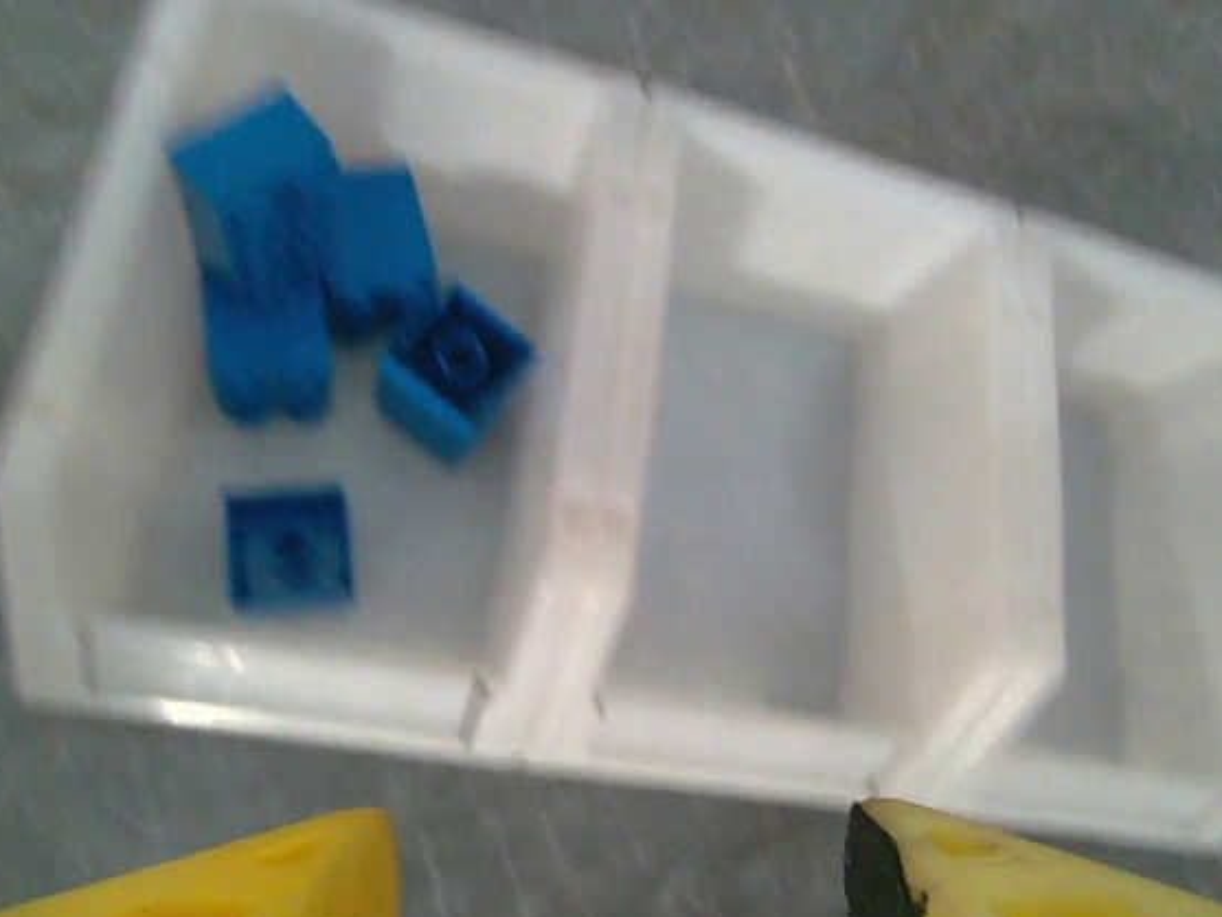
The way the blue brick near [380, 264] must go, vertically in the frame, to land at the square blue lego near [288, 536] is down.
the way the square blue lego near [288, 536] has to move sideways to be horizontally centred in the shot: right.
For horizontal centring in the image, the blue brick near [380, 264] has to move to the right.
